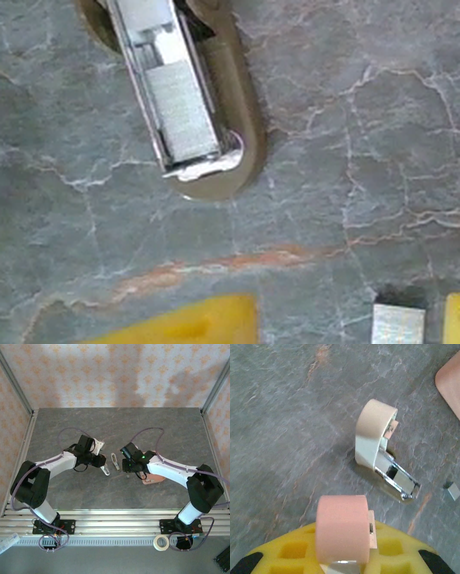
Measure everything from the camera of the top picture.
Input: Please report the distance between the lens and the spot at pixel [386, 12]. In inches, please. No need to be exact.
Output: 6 in
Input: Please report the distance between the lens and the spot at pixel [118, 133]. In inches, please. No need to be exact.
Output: 7 in
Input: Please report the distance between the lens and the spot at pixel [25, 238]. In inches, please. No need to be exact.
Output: 8 in
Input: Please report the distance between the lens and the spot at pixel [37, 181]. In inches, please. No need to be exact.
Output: 8 in
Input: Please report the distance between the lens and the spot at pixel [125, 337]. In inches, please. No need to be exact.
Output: 3 in
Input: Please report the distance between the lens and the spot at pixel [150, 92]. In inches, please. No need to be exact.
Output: 6 in
